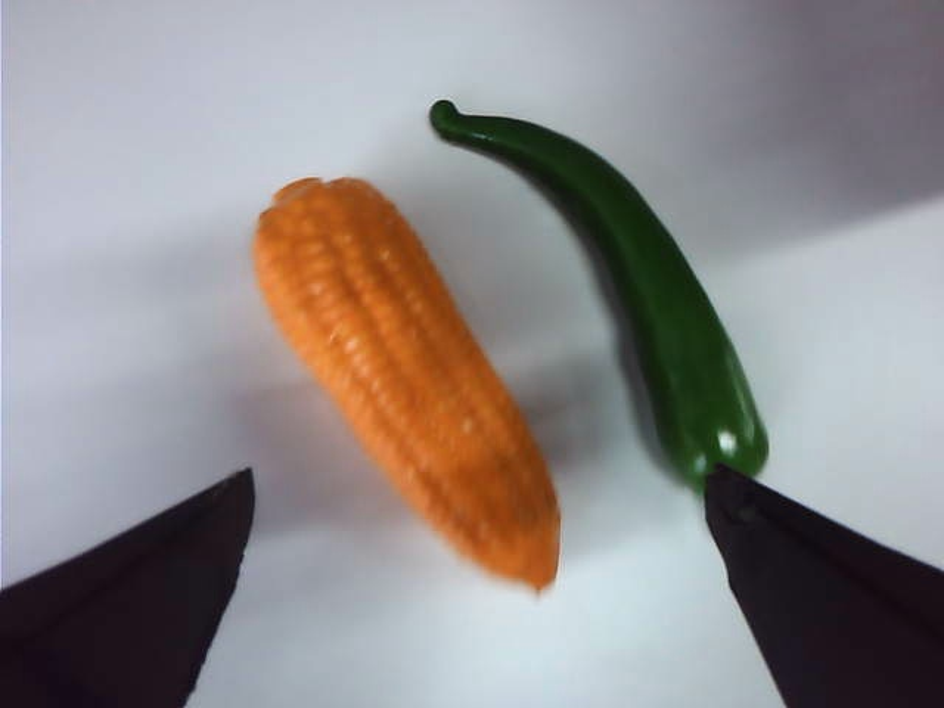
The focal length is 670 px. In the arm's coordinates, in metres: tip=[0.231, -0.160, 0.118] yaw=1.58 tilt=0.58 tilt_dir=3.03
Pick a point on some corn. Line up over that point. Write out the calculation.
Corn: at (401, 370)
Going straight down, the gripper lands at: (470, 492)
Gap right in the image ~ -0.019 m
Gap up in the image ~ 0.032 m
Image right, in the arm's axes = (cos(yaw), sin(yaw)) = (cos(1.58), sin(1.58)) = (-0.009, 1.000)
Image up, in the arm's axes = (-sin(yaw), cos(yaw)) = (-1.000, -0.009)
Move = gap right * image right + gap up * image up = -0.019 * (-0.009, 1.000) + 0.032 * (-1.000, -0.009) = (-0.032, -0.019) m
Target = tip + move = (0.231, -0.160) + (-0.032, -0.019) = (0.199, -0.179) m
Distance to move = sqrt((-0.032)**2 + (-0.019)**2) = 0.037 m
Already lined up (within 0.02 m)? 0.037 >= 0.02, so no
